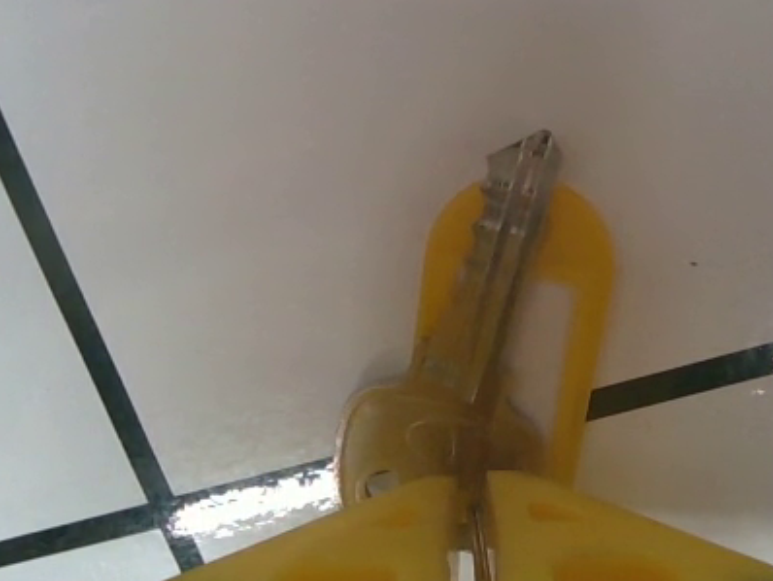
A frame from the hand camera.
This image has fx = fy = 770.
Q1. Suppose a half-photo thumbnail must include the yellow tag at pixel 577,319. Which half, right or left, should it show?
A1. Right

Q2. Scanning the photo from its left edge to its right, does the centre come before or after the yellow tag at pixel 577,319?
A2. Before

